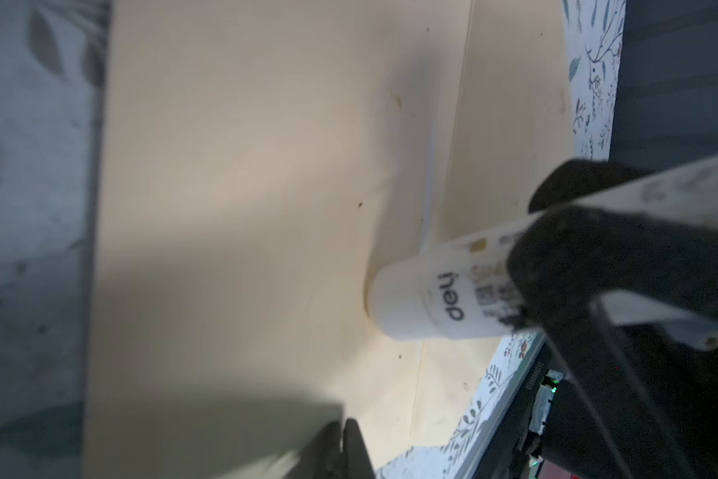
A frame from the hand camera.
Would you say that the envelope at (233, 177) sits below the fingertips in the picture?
no
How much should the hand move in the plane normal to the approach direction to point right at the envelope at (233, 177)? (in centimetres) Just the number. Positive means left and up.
[+2.1, +7.4]
